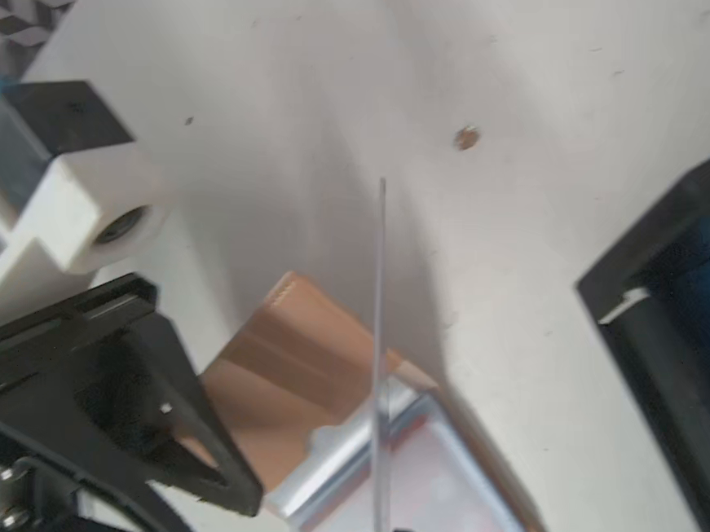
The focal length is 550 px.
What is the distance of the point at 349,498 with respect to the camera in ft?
0.801

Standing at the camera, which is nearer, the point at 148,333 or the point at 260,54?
the point at 148,333

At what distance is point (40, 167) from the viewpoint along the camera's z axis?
0.150 meters

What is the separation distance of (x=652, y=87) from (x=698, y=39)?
0.021 meters

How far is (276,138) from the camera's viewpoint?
0.969 ft

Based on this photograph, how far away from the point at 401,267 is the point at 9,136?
0.158 metres

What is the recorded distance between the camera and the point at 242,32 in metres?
0.321

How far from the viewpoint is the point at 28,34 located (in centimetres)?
46.2

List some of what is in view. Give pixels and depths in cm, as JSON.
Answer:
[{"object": "black bin", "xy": [685, 467], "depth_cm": 15.9}]

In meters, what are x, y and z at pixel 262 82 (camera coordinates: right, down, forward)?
(-0.053, -0.097, 0.306)

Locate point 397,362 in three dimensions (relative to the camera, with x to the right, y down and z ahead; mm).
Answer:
(18, 39, 239)

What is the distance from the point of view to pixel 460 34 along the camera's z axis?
248 millimetres

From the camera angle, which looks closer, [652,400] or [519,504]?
[652,400]

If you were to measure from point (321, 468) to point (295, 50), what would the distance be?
20.3 centimetres

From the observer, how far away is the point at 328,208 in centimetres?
27.2

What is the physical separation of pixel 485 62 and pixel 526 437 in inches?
5.78

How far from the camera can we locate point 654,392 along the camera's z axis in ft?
0.535

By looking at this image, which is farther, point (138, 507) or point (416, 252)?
point (416, 252)
